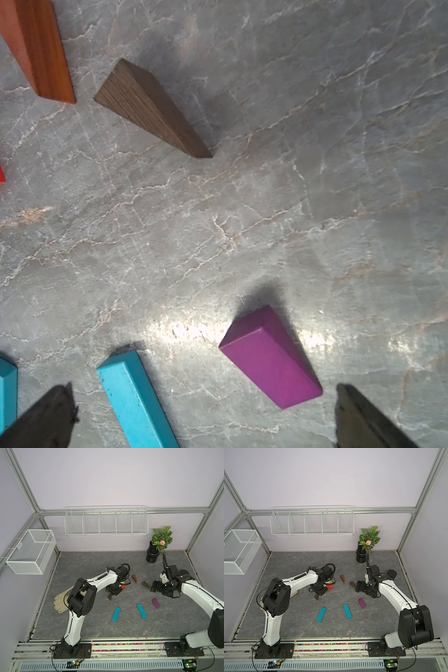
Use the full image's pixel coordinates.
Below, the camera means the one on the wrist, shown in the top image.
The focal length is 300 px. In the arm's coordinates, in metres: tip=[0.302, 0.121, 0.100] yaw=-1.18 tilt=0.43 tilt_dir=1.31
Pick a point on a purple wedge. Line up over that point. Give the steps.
Purple wedge: pixel (271, 359)
Spot straight below the gripper: (252, 296)
Gap right in the image ≈ 0.015 m
Gap up in the image ≈ -0.024 m
Image right, in the arm's axes = (cos(yaw), sin(yaw)) = (cos(-1.18), sin(-1.18)) = (0.381, -0.925)
Image up, in the arm's axes = (-sin(yaw), cos(yaw)) = (0.925, 0.381)
Move = gap right × image right + gap up × image up = 0.015 × (0.381, -0.925) + (-0.024) × (0.925, 0.381) = (-0.016, -0.023) m
Target = tip + move = (0.302, 0.121) + (-0.016, -0.023) = (0.286, 0.098) m
Distance to move = √((-0.016)² + (-0.023)²) = 0.028 m
Lined up to begin with (within 0.02 m)? 0.028 ≥ 0.02, so no
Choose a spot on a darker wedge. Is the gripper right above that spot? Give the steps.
Darker wedge: pixel (154, 111)
Spot straight below the gripper: (252, 296)
Gap right in the image ≈ -0.048 m
Gap up in the image ≈ 0.096 m
Image right, in the arm's axes = (cos(yaw), sin(yaw)) = (cos(-1.18), sin(-1.18)) = (0.381, -0.925)
Image up, in the arm's axes = (-sin(yaw), cos(yaw)) = (0.925, 0.381)
Move = gap right × image right + gap up × image up = -0.048 × (0.381, -0.925) + 0.096 × (0.925, 0.381) = (0.071, 0.081) m
Target = tip + move = (0.302, 0.121) + (0.071, 0.081) = (0.373, 0.202) m
Distance to move = √(0.071² + 0.081²) = 0.108 m
Lined up (within 0.02 m)? 0.108 ≥ 0.02, so no
